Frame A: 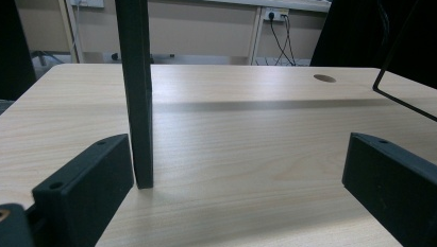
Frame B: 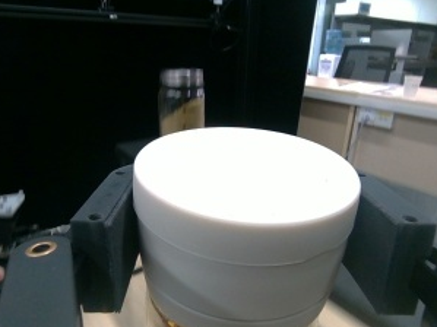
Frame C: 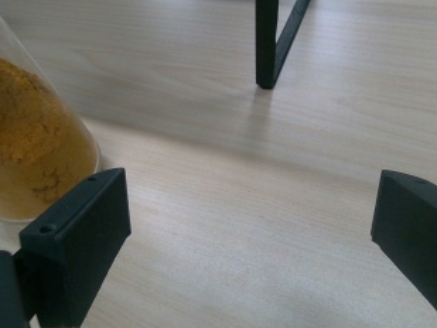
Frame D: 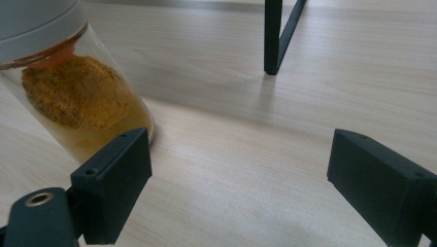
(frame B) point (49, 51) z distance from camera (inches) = 40
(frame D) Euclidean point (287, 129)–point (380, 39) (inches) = 6
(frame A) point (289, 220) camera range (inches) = 7
